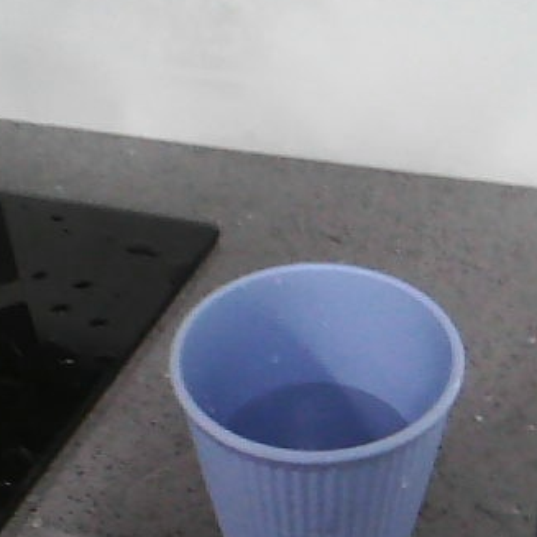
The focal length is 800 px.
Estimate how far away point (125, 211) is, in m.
0.476
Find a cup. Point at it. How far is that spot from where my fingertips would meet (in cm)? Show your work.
Where the fingertips would meet: pixel (275, 505), depth: about 11.7 cm
Cup: pixel (317, 373), depth: about 27.6 cm
Forward = object depth - fingertip depth = 27.6 - 11.7 = 15.9 cm
Right of the fingertips: about 1.5 cm
Down from the fingertips: about -0.2 cm
Straight-line distance = sqrt(forward^2 + right^2 + down^2) = sqrt(15.9^2 + 1.5^2 + (-0.2)^2) = 16.0 cm
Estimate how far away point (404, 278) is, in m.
0.431
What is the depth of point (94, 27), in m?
0.533
